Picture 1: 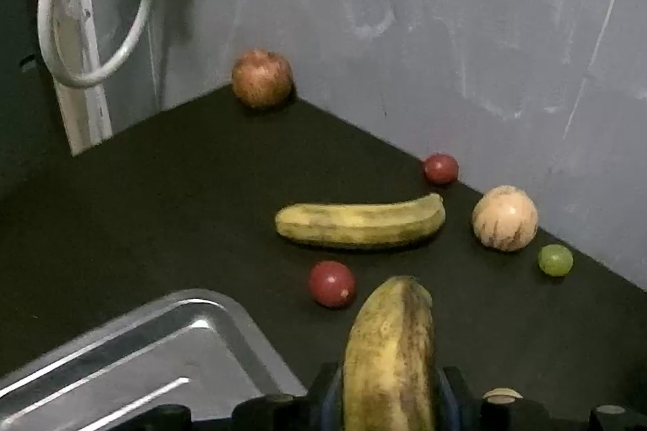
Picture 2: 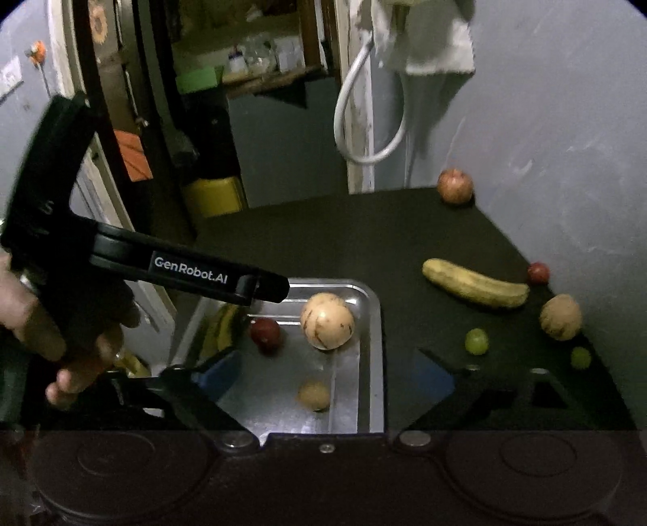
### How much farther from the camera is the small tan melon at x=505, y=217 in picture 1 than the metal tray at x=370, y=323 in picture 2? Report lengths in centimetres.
7.9 centimeters

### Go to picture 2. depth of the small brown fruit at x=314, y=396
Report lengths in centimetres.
23.4 centimeters

